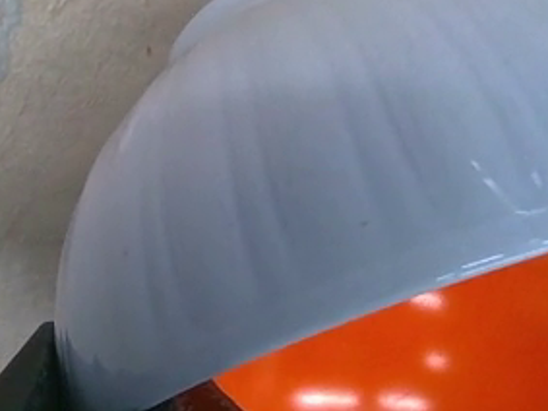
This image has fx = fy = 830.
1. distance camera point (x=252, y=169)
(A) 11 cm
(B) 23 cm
A
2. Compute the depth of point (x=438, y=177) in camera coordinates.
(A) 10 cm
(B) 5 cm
A
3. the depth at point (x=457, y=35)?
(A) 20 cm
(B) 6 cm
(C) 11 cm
C
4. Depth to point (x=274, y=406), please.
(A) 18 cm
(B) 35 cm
A
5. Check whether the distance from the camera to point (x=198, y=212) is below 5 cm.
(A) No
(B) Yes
A
